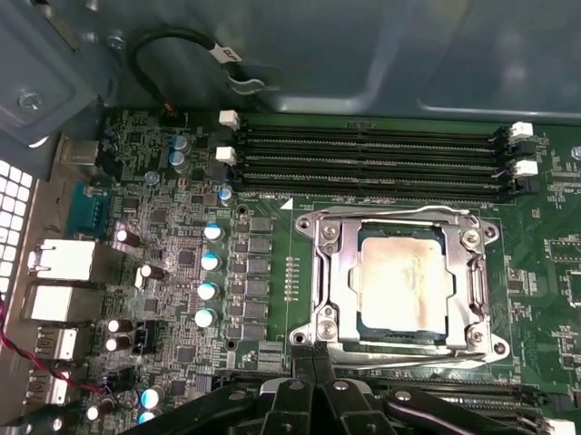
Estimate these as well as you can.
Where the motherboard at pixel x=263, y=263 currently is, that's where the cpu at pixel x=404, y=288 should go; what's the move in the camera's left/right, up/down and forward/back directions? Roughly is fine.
Left by 7 cm; up by 1 cm; forward by 1 cm.
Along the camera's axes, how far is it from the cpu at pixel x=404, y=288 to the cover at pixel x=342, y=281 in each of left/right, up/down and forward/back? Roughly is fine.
Left by 3 cm; up by 0 cm; forward by 0 cm.
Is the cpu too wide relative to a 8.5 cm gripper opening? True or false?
False.
